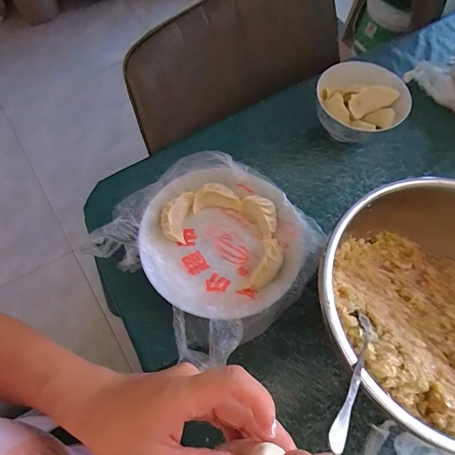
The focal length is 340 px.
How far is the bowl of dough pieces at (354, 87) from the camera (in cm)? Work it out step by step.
Endpoints: (316, 102), (412, 101)
Actual span ≈ 13.7 cm
Span in the image = √((412 - 316)² + (102 - 101)²) = 96 px
Distance = focal length × actual span / span in the image = 340 × 13.7 / 96 = 48.5 cm
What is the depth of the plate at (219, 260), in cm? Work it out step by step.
Endpoints: (178, 360), (324, 233)
Actual span ≈ 23.2 cm
Span in the image = √((324 - 178)² + (360 - 233)²) = 194 px
Distance = focal length × actual span / span in the image = 340 × 23.2 / 194 = 40.7 cm
